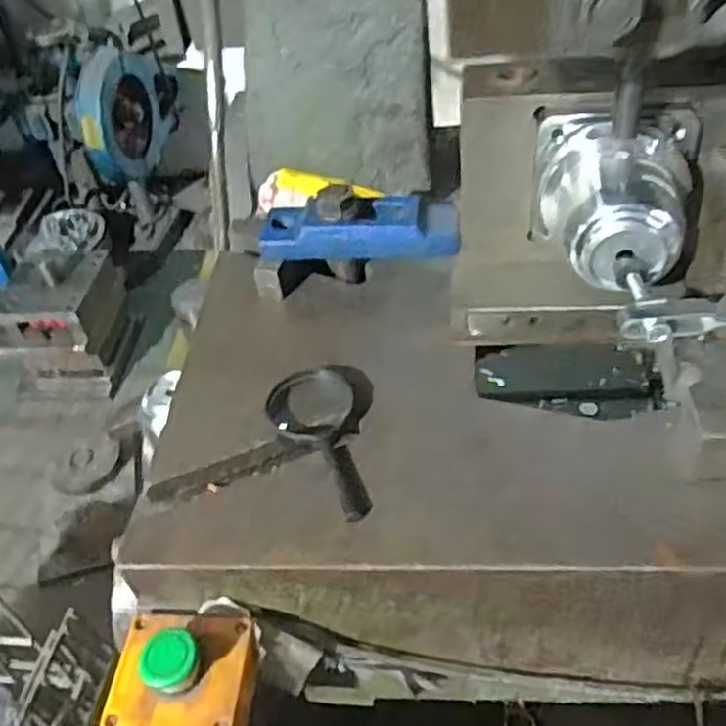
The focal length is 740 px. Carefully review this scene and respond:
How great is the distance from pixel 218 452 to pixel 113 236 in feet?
4.854

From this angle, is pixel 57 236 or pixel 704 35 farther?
pixel 57 236

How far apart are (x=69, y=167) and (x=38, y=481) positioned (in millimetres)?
778

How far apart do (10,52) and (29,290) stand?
67.0 cm

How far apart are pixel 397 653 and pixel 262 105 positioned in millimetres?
456

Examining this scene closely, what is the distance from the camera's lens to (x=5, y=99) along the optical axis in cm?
182.0

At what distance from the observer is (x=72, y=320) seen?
151.0 centimetres

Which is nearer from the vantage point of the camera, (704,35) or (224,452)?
(704,35)

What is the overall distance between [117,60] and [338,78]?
1148 mm

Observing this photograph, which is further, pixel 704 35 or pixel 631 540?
pixel 631 540

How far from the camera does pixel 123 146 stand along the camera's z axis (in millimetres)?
1682

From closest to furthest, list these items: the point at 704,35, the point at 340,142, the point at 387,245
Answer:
the point at 704,35
the point at 387,245
the point at 340,142

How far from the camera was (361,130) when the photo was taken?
0.660m

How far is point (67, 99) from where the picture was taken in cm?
166.0

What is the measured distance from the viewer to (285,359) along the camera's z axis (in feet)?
1.838

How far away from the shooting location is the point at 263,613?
47.6cm

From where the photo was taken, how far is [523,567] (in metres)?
0.429

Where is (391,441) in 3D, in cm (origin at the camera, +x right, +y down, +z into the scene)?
(2.0, 5.3, 50.2)

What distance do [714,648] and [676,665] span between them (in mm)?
31

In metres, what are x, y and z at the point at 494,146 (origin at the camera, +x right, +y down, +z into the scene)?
(0.090, -0.148, 0.505)

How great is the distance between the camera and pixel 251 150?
67.8 centimetres

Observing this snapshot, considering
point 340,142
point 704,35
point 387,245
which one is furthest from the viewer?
point 340,142

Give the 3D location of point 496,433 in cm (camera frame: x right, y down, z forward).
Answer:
(8.9, 4.7, 49.5)
